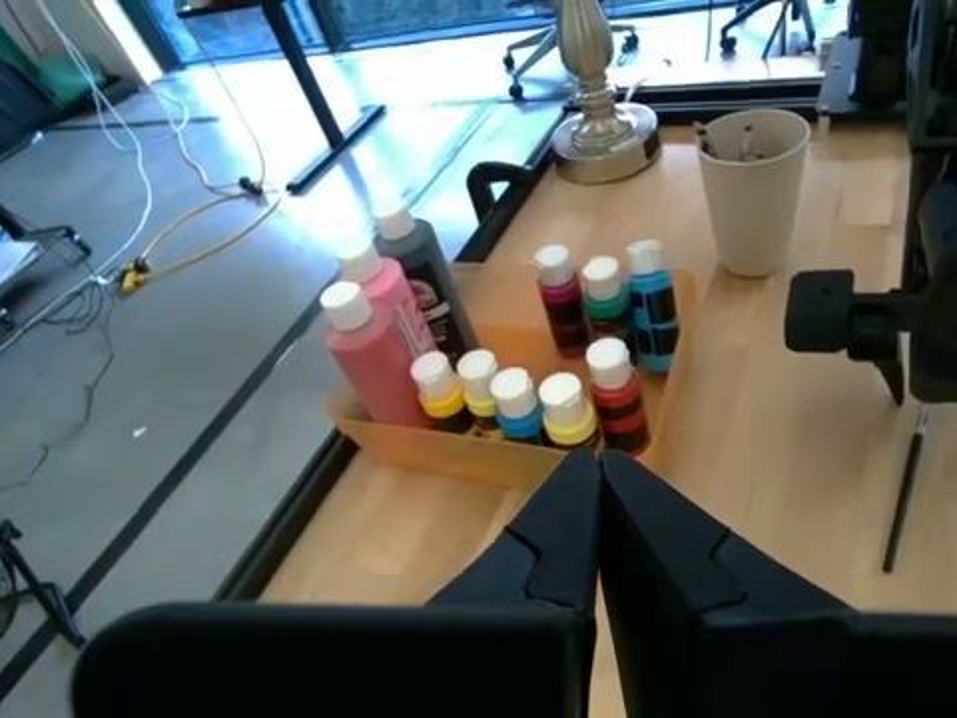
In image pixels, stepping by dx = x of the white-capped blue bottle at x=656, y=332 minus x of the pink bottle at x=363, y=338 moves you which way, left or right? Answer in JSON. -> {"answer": "right"}
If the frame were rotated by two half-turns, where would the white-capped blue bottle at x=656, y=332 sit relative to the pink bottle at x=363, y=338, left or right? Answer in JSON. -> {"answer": "right"}
